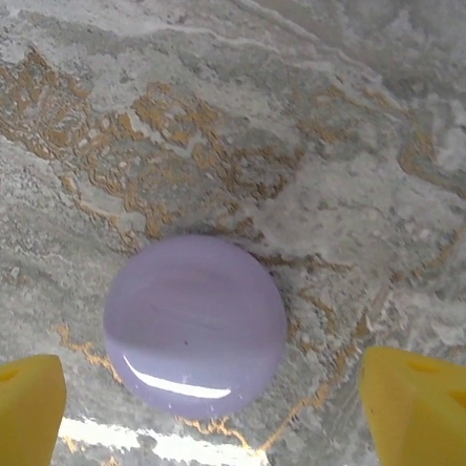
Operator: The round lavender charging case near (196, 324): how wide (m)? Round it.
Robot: 0.05
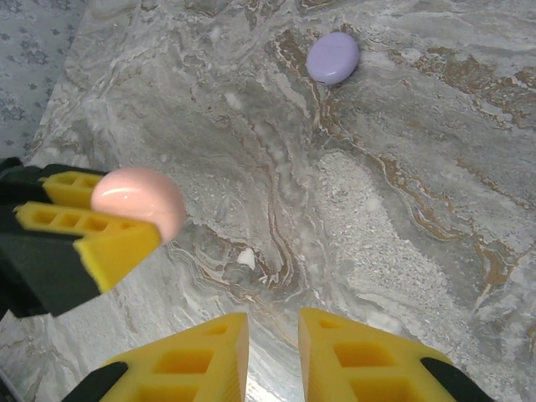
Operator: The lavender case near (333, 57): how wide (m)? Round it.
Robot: 0.05
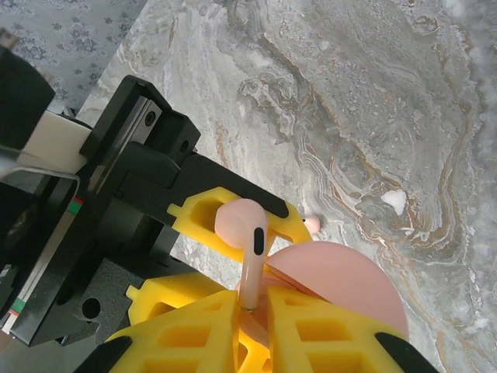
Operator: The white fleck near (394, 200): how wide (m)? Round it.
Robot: 0.02
